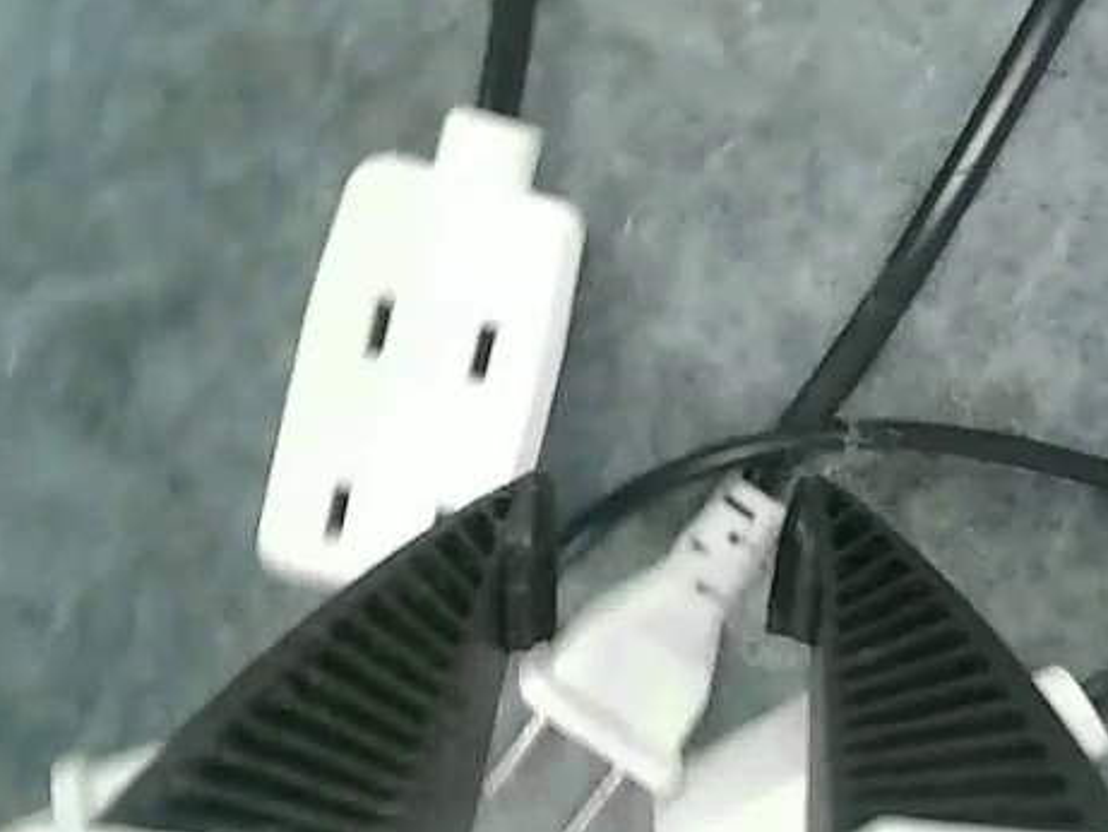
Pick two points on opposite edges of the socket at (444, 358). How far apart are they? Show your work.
True size ~ 3.0 cm
Opposite edges: (304, 325), (557, 385)
Apparent size = sqrt((557 - 304)**2 + (385 - 325)**2) = 260 px
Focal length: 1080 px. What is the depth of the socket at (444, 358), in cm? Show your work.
Depth = focal length * true size / apparent size = 1080 * 3.0 / 260 = 12.5 cm
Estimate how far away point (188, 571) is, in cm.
14.6
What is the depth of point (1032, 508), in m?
0.15
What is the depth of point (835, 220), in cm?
13.9
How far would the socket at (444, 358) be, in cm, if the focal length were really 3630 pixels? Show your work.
Depth = focal length * true size / apparent size = 3630 * 3.0 / 260 = 41.9 cm
